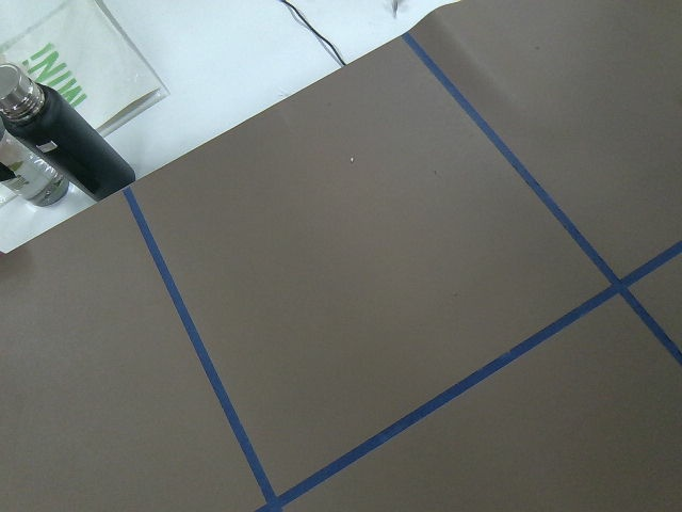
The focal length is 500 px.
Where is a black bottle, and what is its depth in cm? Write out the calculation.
Pixel: (36, 114)
Endpoints: (40, 156), (75, 112)
Span in the image = √((75 − 40)² + (156 − 112)²) = 56 px
Real span ≈ 6.6 cm
Depth = focal length × real span ÷ span in the image = 500 × 6.6 ÷ 56 = 58.9 cm
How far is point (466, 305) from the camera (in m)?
0.509
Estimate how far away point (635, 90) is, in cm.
57.4
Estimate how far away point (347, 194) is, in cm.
56.8
